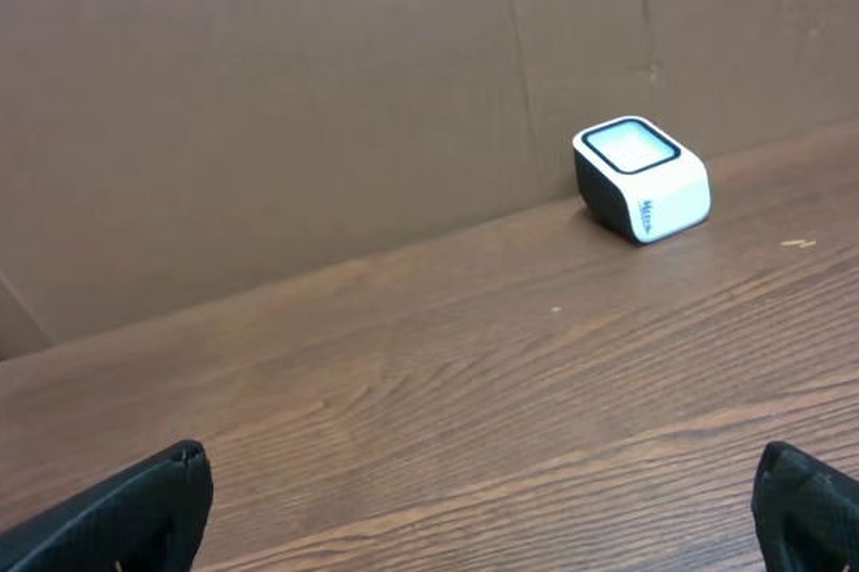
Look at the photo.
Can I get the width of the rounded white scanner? 4.5 inches
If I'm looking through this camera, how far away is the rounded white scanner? 18.7 inches
